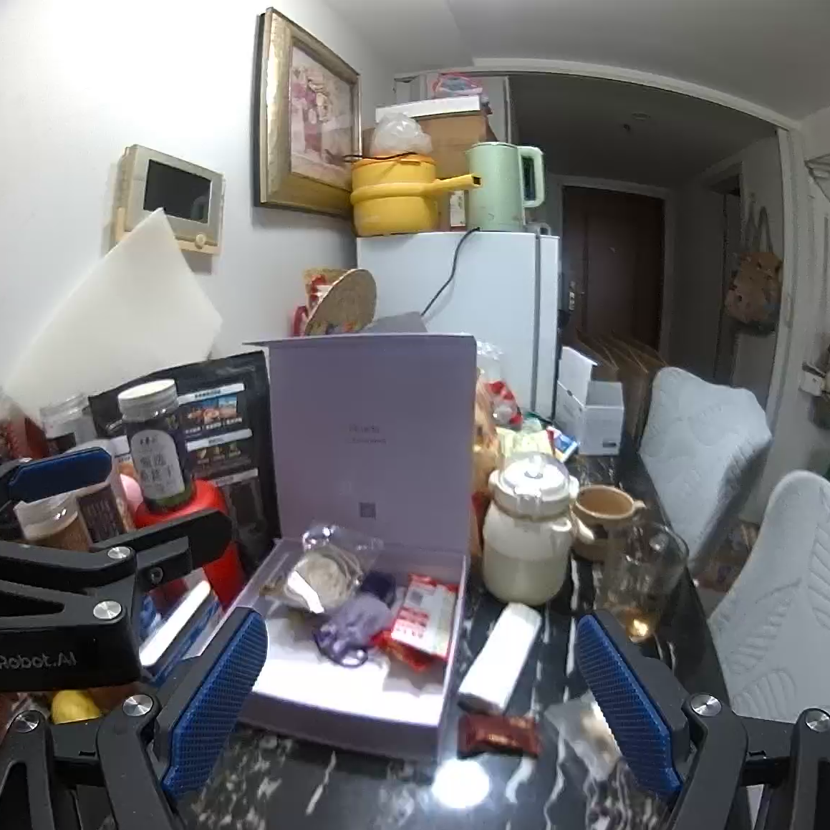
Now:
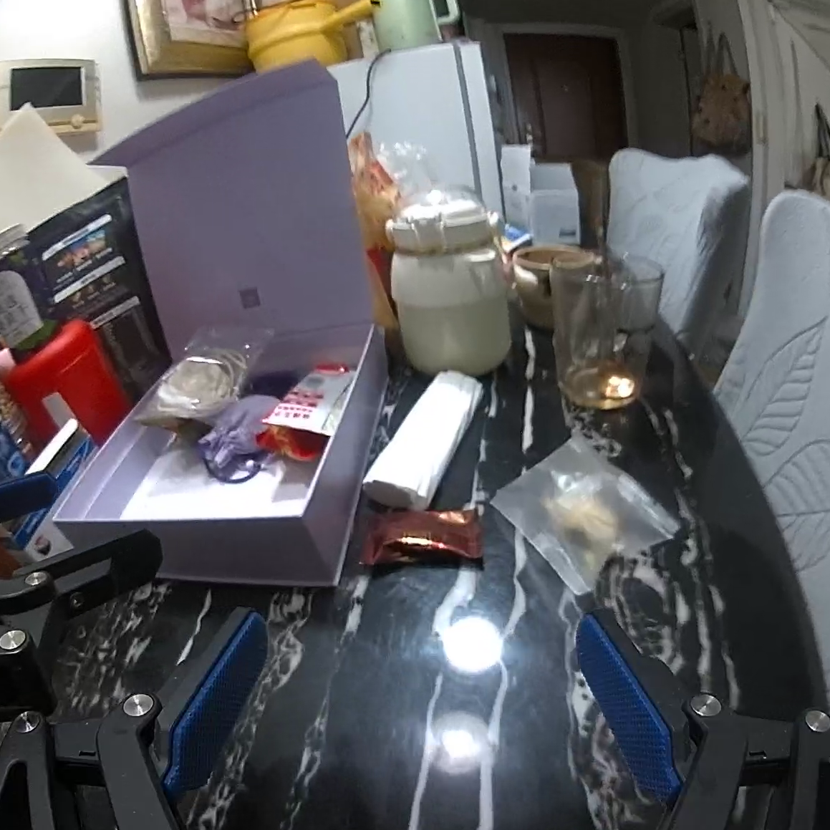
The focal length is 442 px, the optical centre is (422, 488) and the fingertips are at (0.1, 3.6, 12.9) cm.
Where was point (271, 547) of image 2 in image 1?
[393, 733]
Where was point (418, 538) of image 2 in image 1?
[499, 736]
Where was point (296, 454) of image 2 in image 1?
[408, 661]
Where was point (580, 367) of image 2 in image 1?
[613, 604]
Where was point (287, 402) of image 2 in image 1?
[403, 618]
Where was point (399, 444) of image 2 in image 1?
[483, 664]
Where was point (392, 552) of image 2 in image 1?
[480, 744]
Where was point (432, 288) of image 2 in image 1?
[519, 543]
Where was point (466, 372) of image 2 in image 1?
[530, 605]
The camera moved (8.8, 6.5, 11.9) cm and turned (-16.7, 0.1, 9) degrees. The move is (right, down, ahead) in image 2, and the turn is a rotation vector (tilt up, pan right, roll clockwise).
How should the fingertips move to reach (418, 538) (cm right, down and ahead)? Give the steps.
In image 1: (499, 736)
Lens distortion: too large to triangulate
Depth by eye ≈ 24.5 cm
Right of the camera = (x - centre x) × depth / focal length = (418 - 422) × 24.5 / 442 = -0.2 cm
Down from the camera = (y - centre y) × depth / focal length = (538 - 488) × 24.5 / 442 = 2.8 cm
From the fingertips = (right, down, depth) - fingertips = (-0.2, 2.8, 24.5) - (0.1, 3.6, 12.9) = (-0.3, -0.8, 11.6) cm
Would closing now pinch that exact spot? no
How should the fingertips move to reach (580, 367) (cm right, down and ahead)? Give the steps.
In image 1: (613, 604)
Lens distortion: too large to triangulate
Depth by eye ≈ 30.9 cm
Right of the camera ≈ 11.9 cm
Down from the camera ≈ -9.1 cm
From the fingertips = (right, down, depth) - fingertips = (11.9, -9.1, 30.9) - (0.1, 3.6, 12.9) = (11.8, -12.7, 18.0) cm
Would closing now pinch that exact spot? no
